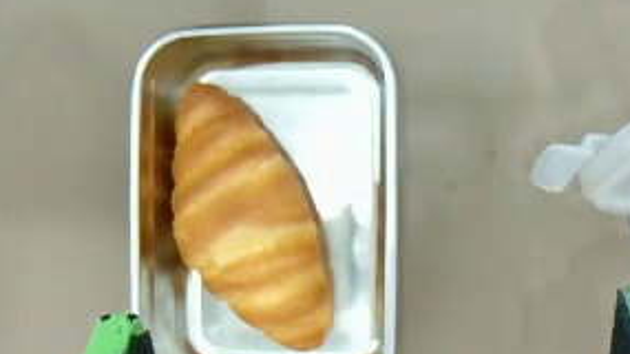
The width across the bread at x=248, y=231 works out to 7 centimetres.
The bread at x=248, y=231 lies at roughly 38 centimetres from the camera.
